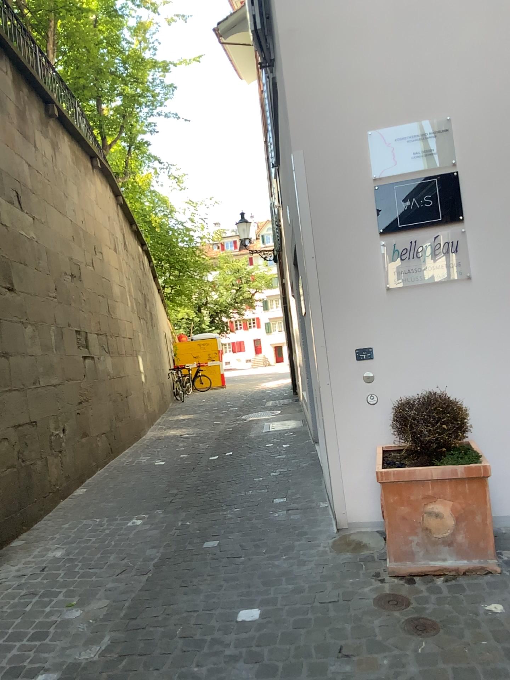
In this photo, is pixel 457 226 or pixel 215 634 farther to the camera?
pixel 457 226

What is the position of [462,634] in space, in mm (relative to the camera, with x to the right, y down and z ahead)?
(847, 1220, 2311)

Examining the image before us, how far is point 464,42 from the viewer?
346cm

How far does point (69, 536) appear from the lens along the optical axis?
4.24m

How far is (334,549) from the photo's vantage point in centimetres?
332

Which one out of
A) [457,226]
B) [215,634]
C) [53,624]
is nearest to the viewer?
[215,634]

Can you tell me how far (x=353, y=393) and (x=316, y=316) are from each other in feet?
1.83

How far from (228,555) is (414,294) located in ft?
6.51

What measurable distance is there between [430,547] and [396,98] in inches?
105

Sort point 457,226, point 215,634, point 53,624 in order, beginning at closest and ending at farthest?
point 215,634
point 53,624
point 457,226

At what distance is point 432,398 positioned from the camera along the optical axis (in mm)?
3037

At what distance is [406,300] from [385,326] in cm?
21

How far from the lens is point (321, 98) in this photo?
3.66 meters

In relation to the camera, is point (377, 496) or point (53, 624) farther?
point (377, 496)

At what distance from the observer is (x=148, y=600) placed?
3006 mm

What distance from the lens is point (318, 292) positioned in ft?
12.0

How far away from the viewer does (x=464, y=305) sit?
345 cm

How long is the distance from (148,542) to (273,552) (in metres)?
0.99

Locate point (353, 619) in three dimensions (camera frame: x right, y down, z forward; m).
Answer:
(0.44, 1.27, 2.54)

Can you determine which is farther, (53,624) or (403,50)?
(403,50)

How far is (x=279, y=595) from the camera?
2855 millimetres

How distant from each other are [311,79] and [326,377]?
1947 mm

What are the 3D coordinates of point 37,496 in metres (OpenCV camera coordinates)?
(-1.86, 1.35, 4.77)
